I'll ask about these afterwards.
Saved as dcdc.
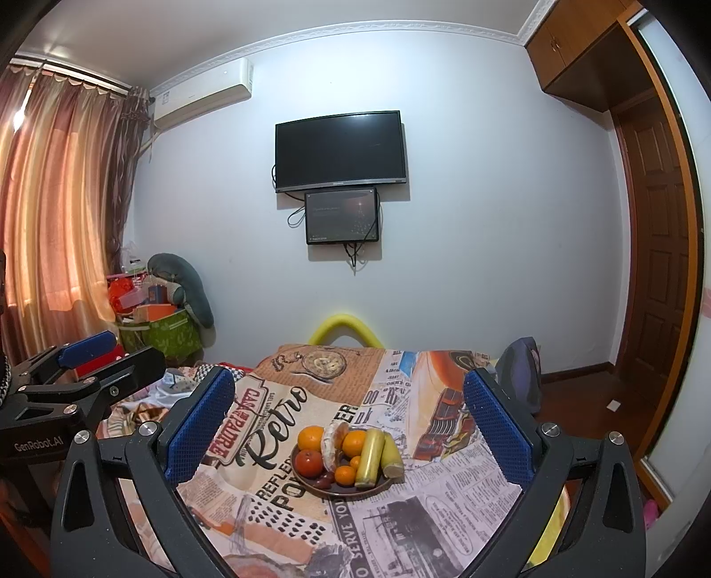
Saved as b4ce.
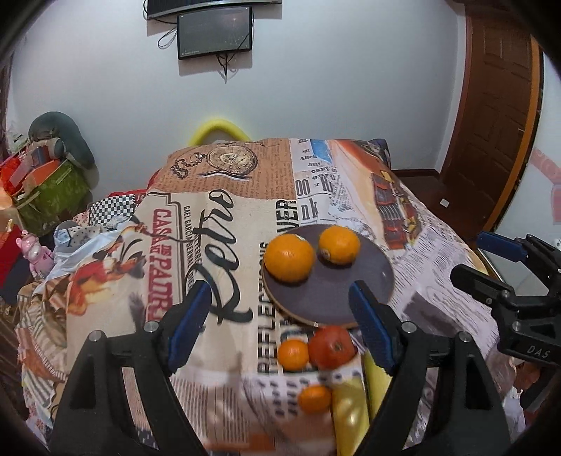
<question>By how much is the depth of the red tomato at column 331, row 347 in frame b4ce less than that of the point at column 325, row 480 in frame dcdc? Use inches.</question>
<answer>7.4in</answer>
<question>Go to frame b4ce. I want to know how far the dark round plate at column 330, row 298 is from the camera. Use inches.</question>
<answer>10.9in</answer>
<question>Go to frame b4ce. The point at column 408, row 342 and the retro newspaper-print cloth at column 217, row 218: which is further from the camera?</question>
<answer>the retro newspaper-print cloth at column 217, row 218</answer>
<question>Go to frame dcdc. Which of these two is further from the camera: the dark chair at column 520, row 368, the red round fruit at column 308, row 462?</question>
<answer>the dark chair</answer>
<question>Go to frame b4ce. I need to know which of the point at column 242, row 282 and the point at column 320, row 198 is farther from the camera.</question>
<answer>the point at column 320, row 198</answer>
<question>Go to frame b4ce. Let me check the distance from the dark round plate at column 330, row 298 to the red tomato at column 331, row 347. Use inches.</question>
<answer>3.7in</answer>
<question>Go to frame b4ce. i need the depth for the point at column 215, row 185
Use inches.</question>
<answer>17.1in</answer>
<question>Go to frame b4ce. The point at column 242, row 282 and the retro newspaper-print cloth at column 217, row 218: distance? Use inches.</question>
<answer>5.4in</answer>
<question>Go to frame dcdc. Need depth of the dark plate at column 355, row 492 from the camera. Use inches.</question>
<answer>13.9in</answer>
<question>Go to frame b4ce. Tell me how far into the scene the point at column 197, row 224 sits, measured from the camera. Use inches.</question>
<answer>14.5in</answer>
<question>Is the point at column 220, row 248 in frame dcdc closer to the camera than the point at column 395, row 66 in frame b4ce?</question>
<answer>no</answer>
